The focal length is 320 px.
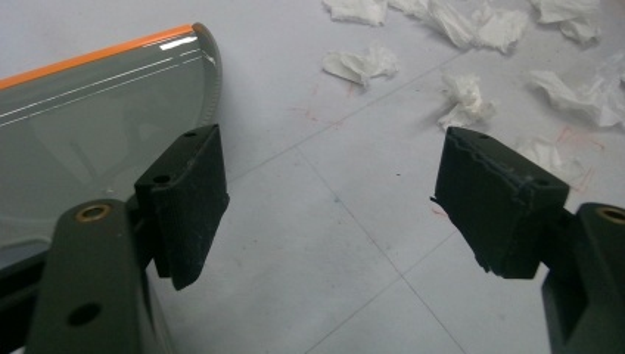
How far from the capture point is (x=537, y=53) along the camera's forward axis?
23.8 cm

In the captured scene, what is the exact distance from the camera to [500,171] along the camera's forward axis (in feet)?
0.27

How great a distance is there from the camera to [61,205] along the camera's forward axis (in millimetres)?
167

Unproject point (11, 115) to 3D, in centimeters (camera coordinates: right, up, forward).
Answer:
(-18.3, 3.7, 19.3)

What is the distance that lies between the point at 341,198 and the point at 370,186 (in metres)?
0.02

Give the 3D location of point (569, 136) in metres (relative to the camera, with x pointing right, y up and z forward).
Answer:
(0.163, 0.026, 0.201)

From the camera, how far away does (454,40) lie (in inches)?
9.35

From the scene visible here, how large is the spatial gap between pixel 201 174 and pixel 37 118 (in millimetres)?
176

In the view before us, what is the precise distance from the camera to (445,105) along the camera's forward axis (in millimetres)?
213

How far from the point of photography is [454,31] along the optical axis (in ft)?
0.78

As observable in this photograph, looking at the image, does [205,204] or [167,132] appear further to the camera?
[167,132]

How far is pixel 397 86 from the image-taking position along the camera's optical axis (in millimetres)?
219

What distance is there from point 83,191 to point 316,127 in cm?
13.5

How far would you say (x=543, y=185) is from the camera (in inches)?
2.95

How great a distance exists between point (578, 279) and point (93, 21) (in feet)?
1.04

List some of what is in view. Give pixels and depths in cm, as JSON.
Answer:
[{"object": "dustpan", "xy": [89, 126], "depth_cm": 19.3}]

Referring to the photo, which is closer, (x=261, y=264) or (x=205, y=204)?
(x=205, y=204)

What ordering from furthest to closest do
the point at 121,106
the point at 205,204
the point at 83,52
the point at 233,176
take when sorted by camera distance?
the point at 83,52 → the point at 121,106 → the point at 233,176 → the point at 205,204
